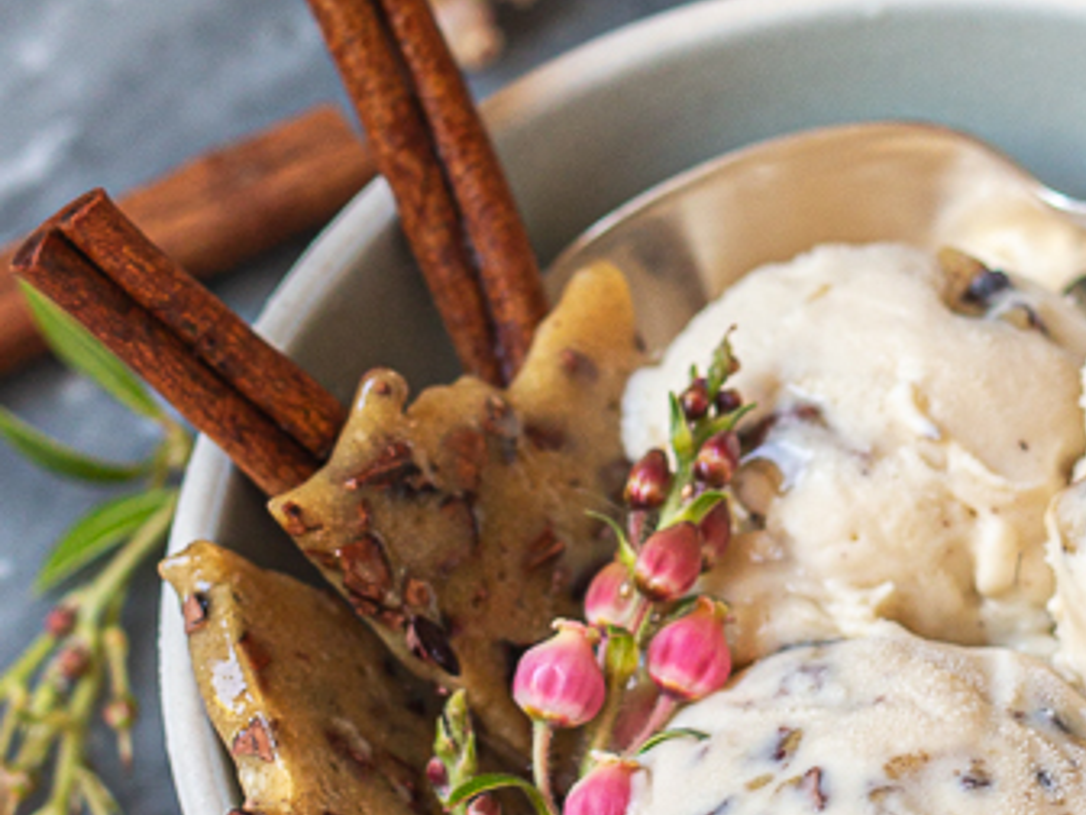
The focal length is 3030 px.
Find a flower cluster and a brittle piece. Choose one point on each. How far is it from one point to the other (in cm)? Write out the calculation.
Flower cluster: pixel (609, 684), depth ≈ 26.0 cm
Brittle piece: pixel (479, 499), depth ≈ 27.1 cm
Gap in the image plane ≈ 2.0 cm
Depth gap = 27.1 − 26.0 = 1.1 cm
Distance = √(gap in the image plane² + depth gap²) = √(2.0² + 1.1²) = 2.3 cm
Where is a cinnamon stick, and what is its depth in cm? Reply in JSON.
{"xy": [425, 140], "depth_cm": 28.8}
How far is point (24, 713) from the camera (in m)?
0.301
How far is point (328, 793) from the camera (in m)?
0.251
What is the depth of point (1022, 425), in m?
0.275
